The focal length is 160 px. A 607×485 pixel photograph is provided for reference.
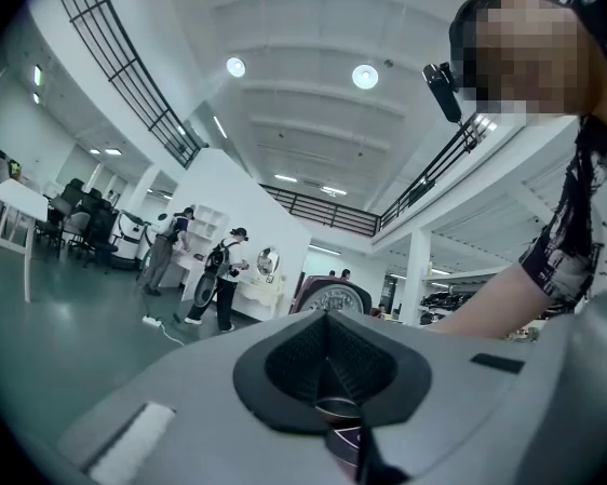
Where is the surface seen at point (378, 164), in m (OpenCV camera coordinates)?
(2.991, -3.137, 5.715)

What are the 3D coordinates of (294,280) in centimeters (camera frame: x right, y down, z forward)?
(-18.5, 74.5, 319.9)

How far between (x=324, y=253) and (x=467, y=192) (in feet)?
15.638

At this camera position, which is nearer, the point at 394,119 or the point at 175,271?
the point at 175,271

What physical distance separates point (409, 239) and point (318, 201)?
320.0 cm

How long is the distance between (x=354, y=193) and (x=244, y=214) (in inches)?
245.51

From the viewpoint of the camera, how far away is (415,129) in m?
3.444

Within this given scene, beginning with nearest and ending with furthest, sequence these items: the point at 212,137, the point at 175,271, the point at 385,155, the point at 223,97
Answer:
1. the point at 175,271
2. the point at 223,97
3. the point at 385,155
4. the point at 212,137

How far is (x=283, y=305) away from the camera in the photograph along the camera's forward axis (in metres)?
3.080

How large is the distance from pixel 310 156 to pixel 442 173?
18.208 feet

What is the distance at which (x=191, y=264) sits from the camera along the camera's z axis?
290.4 centimetres

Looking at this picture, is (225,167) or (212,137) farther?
(212,137)

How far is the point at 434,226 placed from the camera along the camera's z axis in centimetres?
204.0

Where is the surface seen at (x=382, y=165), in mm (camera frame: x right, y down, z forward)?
(3107, -3035, 5575)

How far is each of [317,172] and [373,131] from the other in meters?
3.386

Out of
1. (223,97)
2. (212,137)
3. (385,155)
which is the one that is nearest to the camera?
(223,97)

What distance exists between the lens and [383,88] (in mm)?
3029

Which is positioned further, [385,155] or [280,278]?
[385,155]

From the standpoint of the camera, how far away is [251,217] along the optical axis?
3.437 m

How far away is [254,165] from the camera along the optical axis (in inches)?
291.17

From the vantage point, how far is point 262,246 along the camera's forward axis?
131.19 inches

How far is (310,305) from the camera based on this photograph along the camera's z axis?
44.7 cm

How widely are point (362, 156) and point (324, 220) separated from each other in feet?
10.380
